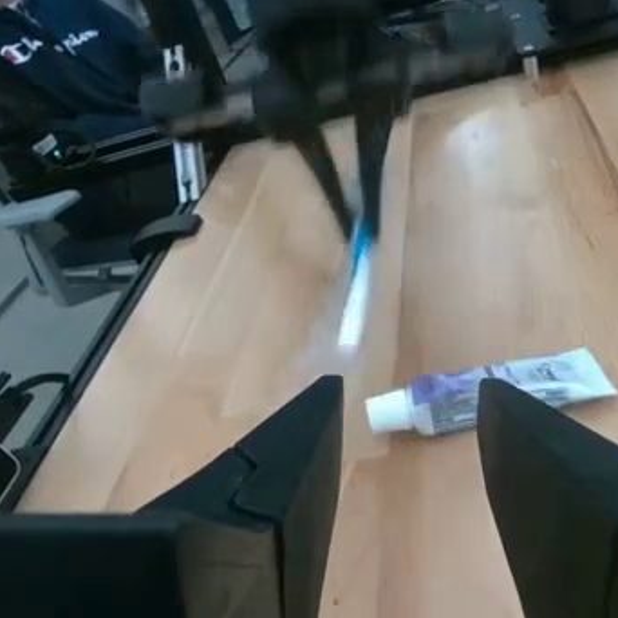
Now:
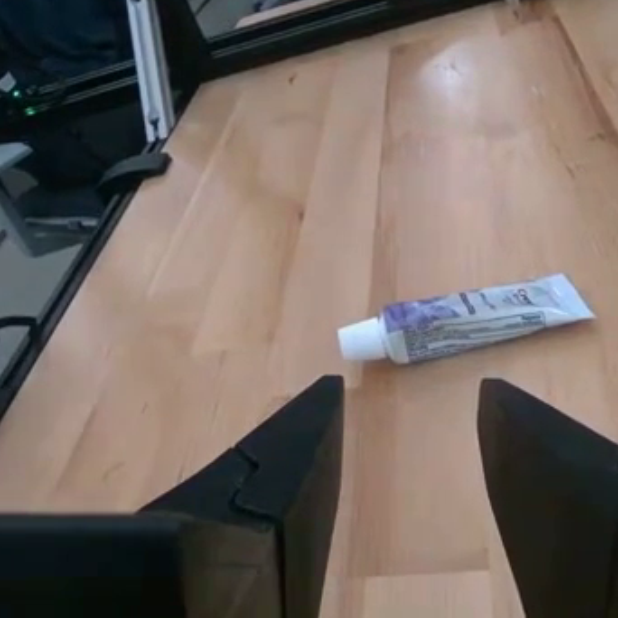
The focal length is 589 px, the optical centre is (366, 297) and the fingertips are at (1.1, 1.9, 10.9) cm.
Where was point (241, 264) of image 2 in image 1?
[269, 328]
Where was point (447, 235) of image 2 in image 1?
[471, 307]
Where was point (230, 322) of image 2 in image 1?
[258, 386]
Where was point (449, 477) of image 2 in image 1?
[474, 552]
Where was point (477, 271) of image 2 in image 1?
[501, 344]
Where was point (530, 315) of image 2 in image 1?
[554, 390]
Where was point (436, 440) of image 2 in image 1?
[460, 509]
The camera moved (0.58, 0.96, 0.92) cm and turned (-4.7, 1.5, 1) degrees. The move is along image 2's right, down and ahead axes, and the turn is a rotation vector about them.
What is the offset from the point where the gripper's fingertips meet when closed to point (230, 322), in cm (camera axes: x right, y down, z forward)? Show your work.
In image 1: (258, 386)
Lens distortion: small
Corrected for the turn = (258, 386) rotated by (4.7, -1.5, -1) degrees = (244, 339)
Disparity in y = 339 − 322 = 17 px
Pixels from centre = 339 − 297 = 42 px
Depth = (focal length × move down − pixels from centre × move ahead) / disparity = (589 × 0.96 − 42 × 0.92) / 17 = (565.44 − 38.64) / 17 = 526.8 / 17 = 31.0 cm
Right of the camera = (x − centre x) × depth / focal length = (230 − 366) × 31.0 / 589 = -7.2 cm
Down from the camera = (y − centre y) × depth / focal length = (322 − 297) × 31.0 / 589 = 1.3 cm
Offset = (right, down, depth) − fingertips = (-7.2, 1.3, 31.0) − (1.1, 1.9, 10.9) = (-8.3, -0.6, 20.1) cm
Between the fingers? no
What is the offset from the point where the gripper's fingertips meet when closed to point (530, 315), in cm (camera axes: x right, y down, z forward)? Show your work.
In image 1: (554, 390)
Lens distortion: small
Corrected for the turn = (554, 390) rotated by (4.7, -1.5, -1) degrees = (537, 337)
Disparity in y = 337 − 315 = 22 px
Pixels from centre = 337 − 297 = 40 px
Depth = (focal length × move down − pixels from centre × move ahead) / disparity = (589 × 0.96 − 40 × 0.92) / 22 = (565.44 − 36.8) / 22 = 528.64 / 22 = 24.0 cm
Right of the camera = (x − centre x) × depth / focal length = (530 − 366) × 24.0 / 589 = 6.7 cm
Down from the camera = (y − centre y) × depth / focal length = (315 − 297) × 24.0 / 589 = 0.7 cm
Offset = (right, down, depth) − fingertips = (6.7, 0.7, 24.0) − (1.1, 1.9, 10.9) = (5.6, -1.2, 13.1) cm
Between the fingers? no
